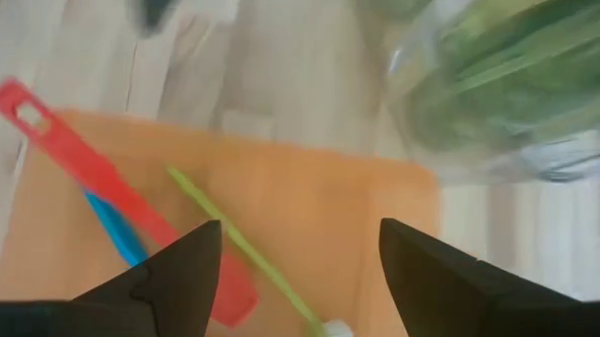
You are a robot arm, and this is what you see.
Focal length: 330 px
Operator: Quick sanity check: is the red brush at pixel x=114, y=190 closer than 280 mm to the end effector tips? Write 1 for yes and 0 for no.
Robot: 1
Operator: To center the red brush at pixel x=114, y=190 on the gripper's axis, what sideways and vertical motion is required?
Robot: left 108 mm, down 23 mm
